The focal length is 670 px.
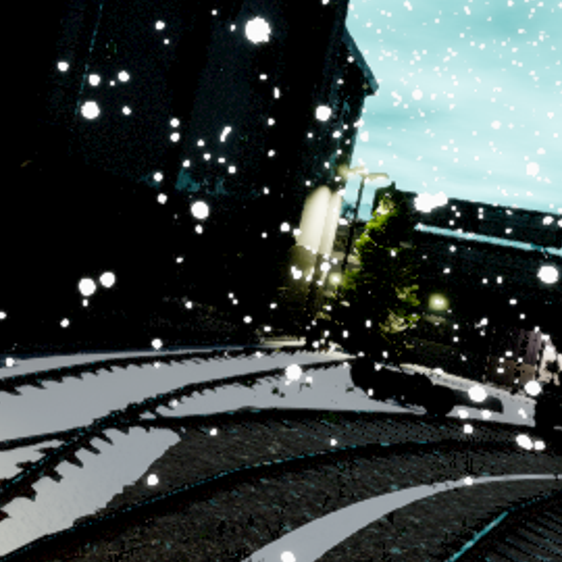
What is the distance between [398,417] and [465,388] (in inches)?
665

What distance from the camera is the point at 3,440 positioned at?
884 cm

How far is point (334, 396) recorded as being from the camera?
73.1 feet

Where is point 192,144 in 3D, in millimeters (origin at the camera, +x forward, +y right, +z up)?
(21692, -3000, 4547)

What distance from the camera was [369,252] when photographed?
38382 millimetres

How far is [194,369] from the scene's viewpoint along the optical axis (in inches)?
765

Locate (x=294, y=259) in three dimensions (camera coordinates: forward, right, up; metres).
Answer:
(36.48, 0.43, 1.27)

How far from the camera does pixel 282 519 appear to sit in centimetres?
979

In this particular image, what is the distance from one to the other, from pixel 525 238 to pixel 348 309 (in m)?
13.1

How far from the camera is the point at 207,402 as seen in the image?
50.3ft

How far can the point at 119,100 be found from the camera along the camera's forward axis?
18008mm

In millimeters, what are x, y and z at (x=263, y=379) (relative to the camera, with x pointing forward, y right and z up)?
(20896, -718, -2924)

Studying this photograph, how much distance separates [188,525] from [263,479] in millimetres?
2773

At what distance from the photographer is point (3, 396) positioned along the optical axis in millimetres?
10752

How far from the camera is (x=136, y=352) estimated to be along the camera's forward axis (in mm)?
20048

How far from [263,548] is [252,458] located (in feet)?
10.8
